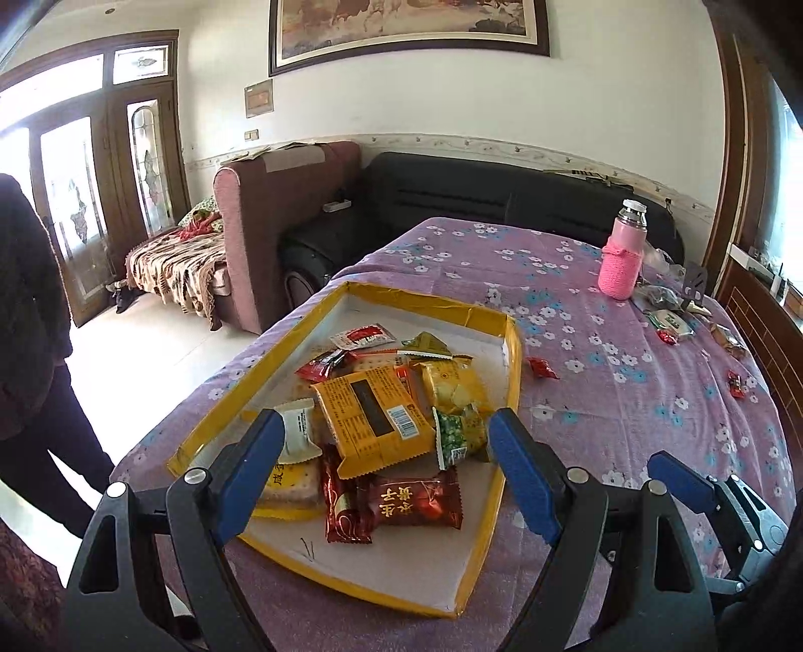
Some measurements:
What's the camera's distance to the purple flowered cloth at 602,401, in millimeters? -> 281 millimeters
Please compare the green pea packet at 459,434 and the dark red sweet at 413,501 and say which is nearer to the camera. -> the dark red sweet
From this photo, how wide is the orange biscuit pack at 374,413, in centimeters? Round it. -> 7 centimeters
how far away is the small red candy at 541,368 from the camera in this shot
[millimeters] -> 307 millimeters
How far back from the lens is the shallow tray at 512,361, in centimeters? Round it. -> 29 centimeters
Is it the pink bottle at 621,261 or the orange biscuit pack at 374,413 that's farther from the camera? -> the pink bottle
